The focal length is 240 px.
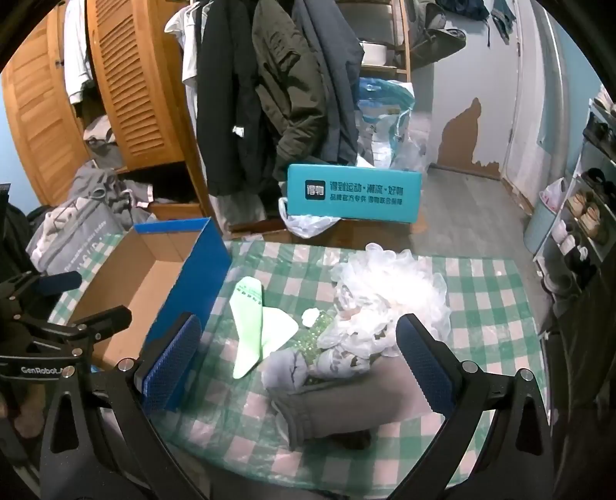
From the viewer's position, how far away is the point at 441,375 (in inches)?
2.44

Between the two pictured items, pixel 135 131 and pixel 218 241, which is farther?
pixel 135 131

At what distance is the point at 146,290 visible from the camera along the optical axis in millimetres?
438

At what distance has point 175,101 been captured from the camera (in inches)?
25.19

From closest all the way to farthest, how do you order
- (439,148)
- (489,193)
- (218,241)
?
(218,241), (489,193), (439,148)

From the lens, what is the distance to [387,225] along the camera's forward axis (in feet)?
2.028

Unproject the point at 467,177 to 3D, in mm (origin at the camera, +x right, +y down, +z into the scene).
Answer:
(1211, -511, 1329)

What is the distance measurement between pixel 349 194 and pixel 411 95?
29.4 centimetres

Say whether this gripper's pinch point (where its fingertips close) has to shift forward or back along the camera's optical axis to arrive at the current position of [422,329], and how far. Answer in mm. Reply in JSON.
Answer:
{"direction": "back", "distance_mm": 43}

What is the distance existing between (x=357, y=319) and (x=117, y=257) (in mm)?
477

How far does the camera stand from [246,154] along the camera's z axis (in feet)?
2.120

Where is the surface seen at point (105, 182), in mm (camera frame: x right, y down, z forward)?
(-846, -294, 758)

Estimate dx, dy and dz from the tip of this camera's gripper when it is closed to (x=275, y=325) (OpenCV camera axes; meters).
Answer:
(-0.037, 0.083, 0.227)

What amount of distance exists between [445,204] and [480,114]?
0.749 meters

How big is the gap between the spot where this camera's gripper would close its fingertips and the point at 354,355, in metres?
0.149

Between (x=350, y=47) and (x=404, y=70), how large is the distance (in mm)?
238

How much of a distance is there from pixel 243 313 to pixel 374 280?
19.1cm

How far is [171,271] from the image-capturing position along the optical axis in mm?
471

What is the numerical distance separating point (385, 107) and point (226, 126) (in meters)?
0.440

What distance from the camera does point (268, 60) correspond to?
1.686ft

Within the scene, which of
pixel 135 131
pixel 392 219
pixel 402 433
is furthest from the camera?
pixel 135 131

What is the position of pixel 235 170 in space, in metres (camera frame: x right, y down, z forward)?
(-0.190, -0.238, 0.675)

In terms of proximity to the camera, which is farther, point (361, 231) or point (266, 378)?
point (361, 231)

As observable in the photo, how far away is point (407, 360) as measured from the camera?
0.089 meters

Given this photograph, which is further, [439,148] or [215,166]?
[439,148]

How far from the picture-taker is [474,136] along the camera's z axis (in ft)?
3.807

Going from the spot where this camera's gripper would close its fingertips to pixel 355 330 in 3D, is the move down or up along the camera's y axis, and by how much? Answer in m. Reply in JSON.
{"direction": "down", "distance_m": 0.049}
